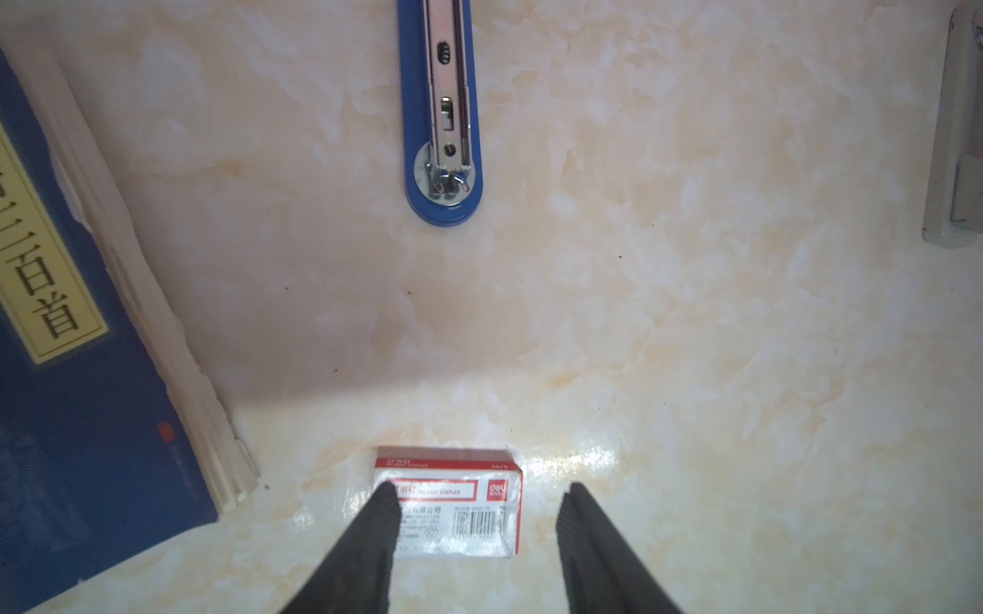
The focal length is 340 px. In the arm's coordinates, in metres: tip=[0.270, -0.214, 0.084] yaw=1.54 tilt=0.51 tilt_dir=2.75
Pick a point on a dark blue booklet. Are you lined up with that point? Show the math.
Dark blue booklet: pixel (80, 415)
Where the gripper would land: (444, 418)
Gap right in the picture ≈ -0.139 m
Gap up in the picture ≈ 0.013 m
Picture right, in the arm's axes = (cos(yaw), sin(yaw)) = (cos(1.54), sin(1.54)) = (0.031, 1.000)
Picture up, in the arm's axes = (-sin(yaw), cos(yaw)) = (-1.000, 0.031)
Move = gap right × picture right + gap up × picture up = -0.139 × (0.031, 1.000) + 0.013 × (-1.000, 0.031) = (-0.017, -0.139) m
New position = tip + move = (0.270, -0.214) + (-0.017, -0.139) = (0.253, -0.353) m
Distance to move = √((-0.017)² + (-0.139)²) = 0.140 m
Lined up (within 0.02 m)? 0.140 ≥ 0.02, so no
